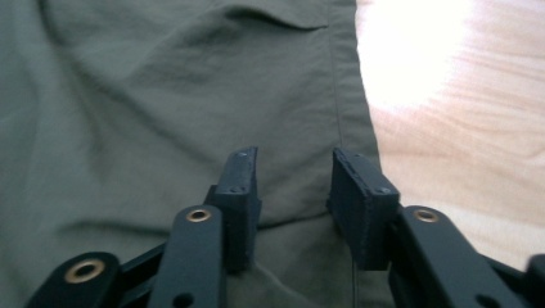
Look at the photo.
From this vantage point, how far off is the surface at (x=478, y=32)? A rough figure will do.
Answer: 16 centimetres.
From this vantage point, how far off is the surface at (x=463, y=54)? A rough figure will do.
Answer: 16 centimetres.
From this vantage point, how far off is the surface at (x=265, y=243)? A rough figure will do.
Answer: 9 centimetres.
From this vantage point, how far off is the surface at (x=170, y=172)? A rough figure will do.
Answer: 11 centimetres.
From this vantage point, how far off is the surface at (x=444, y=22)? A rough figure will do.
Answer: 17 centimetres.
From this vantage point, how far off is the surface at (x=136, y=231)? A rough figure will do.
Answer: 10 centimetres.
